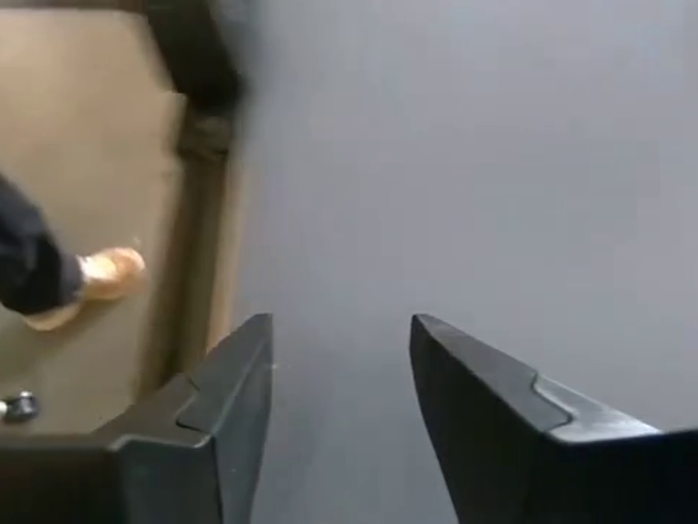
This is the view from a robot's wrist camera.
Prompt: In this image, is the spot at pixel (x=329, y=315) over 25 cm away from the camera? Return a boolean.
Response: False

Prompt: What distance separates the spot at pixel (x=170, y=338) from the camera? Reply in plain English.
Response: That's 13.4 cm.

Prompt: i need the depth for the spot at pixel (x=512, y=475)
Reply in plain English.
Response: Close to 6.7 cm.

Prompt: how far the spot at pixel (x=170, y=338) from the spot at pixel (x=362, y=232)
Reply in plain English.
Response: About 6.7 cm, straight-line.

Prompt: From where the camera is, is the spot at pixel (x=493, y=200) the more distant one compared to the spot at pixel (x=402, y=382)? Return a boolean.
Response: True

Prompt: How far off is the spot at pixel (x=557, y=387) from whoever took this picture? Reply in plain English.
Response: Estimated at 7.3 cm.

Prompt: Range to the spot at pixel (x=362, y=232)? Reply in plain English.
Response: Around 15.1 cm.

